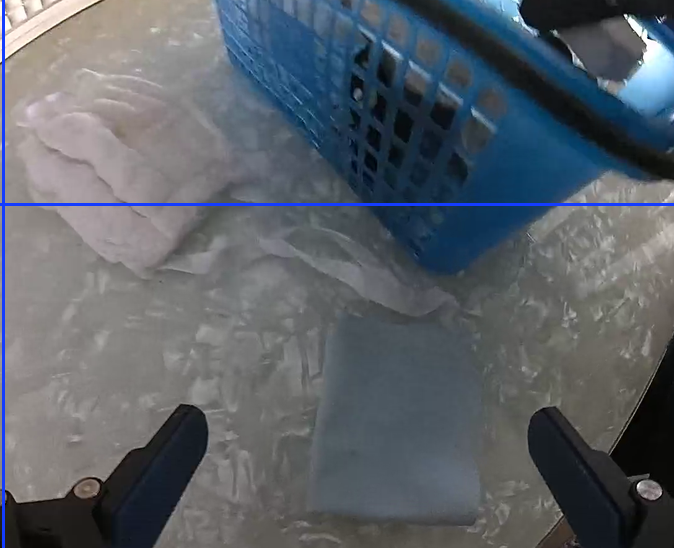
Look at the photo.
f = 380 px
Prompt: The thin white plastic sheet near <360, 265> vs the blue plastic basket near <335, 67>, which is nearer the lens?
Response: the blue plastic basket

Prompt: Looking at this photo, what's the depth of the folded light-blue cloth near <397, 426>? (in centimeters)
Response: 14.4 cm

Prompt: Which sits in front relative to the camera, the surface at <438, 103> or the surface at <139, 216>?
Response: the surface at <438, 103>

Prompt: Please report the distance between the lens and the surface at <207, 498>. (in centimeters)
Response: 12.4 cm

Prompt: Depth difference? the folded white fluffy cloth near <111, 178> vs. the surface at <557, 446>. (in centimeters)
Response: 7.7 cm

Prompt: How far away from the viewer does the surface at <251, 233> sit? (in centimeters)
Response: 17.1 cm

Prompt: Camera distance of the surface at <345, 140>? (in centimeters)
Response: 15.1 cm

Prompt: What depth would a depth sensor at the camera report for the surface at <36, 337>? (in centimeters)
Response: 13.7 cm

